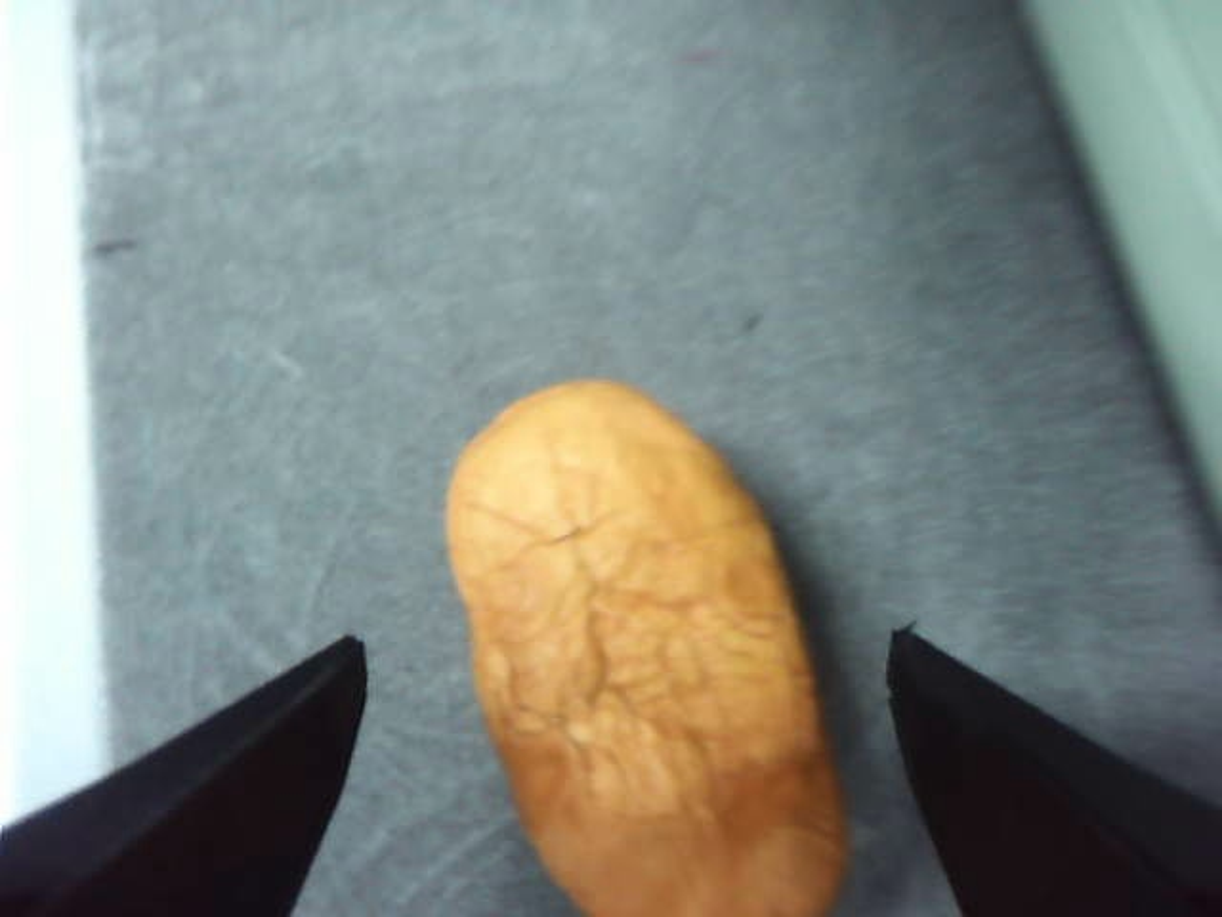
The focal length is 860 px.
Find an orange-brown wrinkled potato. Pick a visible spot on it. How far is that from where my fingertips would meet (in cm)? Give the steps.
Where the fingertips would meet: at (633, 662), depth ~ 12.3 cm
Orange-brown wrinkled potato: at (646, 682), depth ~ 12.8 cm
Forward = object depth - fingertip depth = 12.8 - 12.3 = 0.5 cm
Right of the fingertips ~ 0.2 cm
Down from the fingertips ~ 0.4 cm
Total distance = sqrt(forward**2 + right**2 + down**2) = sqrt(0.5**2 + 0.2**2 + 0.4**2) = 0.7 cm
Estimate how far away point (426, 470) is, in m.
0.180
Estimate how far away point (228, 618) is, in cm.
17.3
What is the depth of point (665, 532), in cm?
13.6
